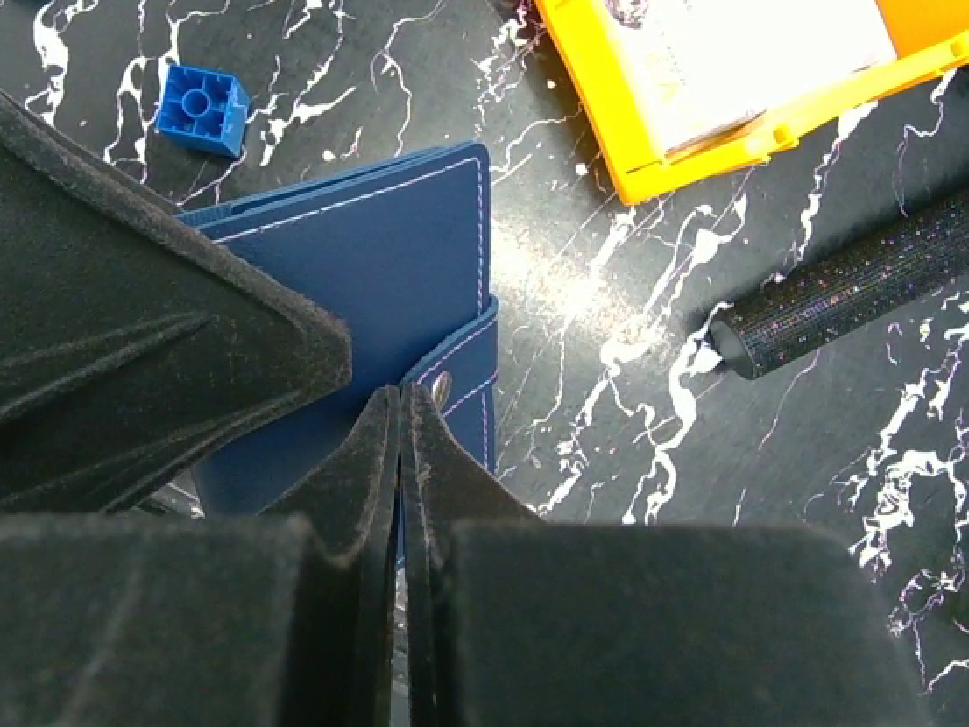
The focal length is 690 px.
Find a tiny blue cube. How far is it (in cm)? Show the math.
Position in the image: (204, 109)
Edges: (162, 102), (245, 118)
Apparent size = √((245 - 162)² + (118 - 102)²) = 85 px
Actual size ≈ 3.9 cm
Depth = focal length · actual size / apparent size = 690 · 3.9 / 85 = 31.7 cm
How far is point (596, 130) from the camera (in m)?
0.34
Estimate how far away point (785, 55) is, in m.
0.35
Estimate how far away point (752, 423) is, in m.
0.38
